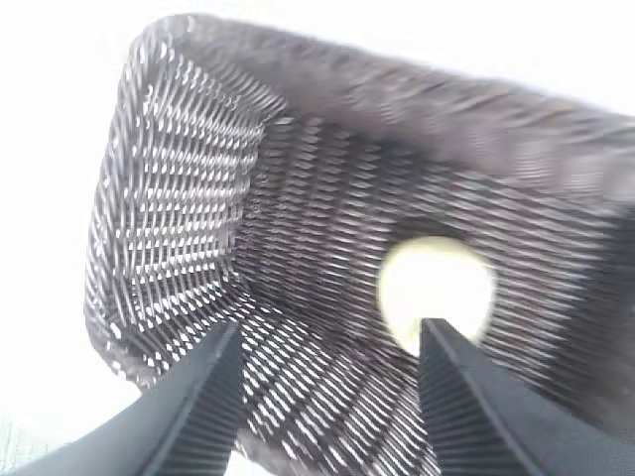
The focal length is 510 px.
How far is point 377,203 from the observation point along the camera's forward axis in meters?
0.266

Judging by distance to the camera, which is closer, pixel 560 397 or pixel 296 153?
pixel 560 397

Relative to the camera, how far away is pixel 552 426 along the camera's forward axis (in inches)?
2.94

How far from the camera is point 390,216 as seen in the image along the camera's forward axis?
0.858 feet

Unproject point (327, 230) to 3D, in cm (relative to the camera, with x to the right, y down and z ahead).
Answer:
(0.4, 0.2, 27.6)

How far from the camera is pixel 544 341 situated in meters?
0.234

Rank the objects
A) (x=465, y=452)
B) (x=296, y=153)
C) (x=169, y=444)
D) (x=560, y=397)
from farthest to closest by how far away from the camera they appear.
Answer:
(x=296, y=153), (x=560, y=397), (x=465, y=452), (x=169, y=444)

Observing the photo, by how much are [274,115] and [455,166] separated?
105mm

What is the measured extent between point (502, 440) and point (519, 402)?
0.011 m

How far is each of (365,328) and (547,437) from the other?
0.202 m

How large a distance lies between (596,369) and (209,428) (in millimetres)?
193

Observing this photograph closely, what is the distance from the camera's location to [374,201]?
0.874 feet

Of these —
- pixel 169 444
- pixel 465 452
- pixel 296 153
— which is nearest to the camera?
pixel 169 444

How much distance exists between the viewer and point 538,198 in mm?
230

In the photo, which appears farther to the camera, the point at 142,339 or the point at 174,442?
the point at 142,339

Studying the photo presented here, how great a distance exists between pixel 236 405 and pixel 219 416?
1.5 cm

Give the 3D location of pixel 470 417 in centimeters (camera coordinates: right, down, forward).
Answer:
(2.6, 3.3, 8.8)

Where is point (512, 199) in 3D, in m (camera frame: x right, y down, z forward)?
(0.089, -0.013, 0.238)

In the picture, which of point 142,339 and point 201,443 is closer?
point 201,443

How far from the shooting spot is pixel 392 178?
0.263 meters

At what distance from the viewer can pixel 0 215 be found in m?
0.317

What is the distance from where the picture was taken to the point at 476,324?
0.239 meters

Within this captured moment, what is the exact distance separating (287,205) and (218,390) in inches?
7.54
